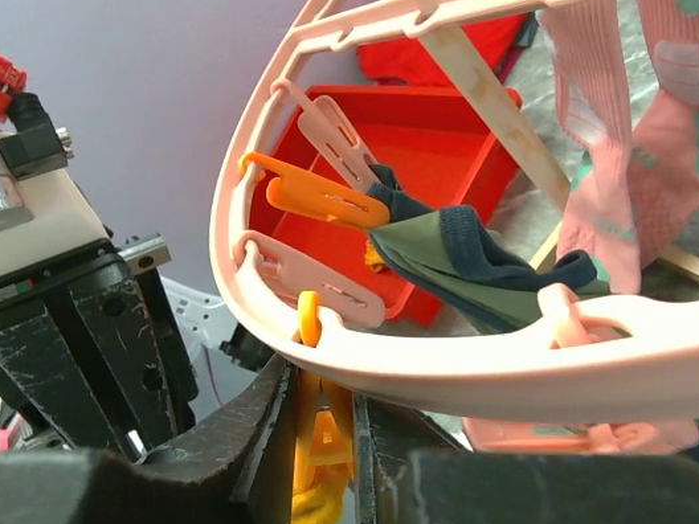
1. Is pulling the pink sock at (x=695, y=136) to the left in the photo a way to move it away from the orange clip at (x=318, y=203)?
no
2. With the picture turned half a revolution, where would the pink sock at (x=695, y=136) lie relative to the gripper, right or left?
left
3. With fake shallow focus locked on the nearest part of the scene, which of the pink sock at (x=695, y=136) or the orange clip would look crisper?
the orange clip
